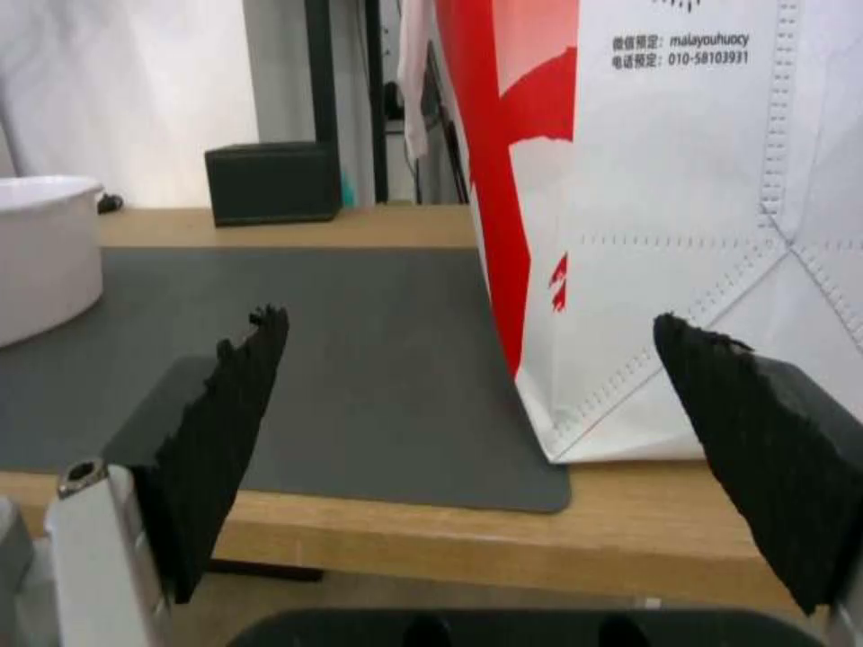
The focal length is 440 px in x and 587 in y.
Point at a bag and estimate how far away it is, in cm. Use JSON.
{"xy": [663, 149], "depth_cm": 22.7}
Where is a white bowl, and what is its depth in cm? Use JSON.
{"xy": [49, 227], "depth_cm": 40.4}
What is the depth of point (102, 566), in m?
0.064
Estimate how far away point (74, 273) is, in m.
0.442
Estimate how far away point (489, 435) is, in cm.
32.2
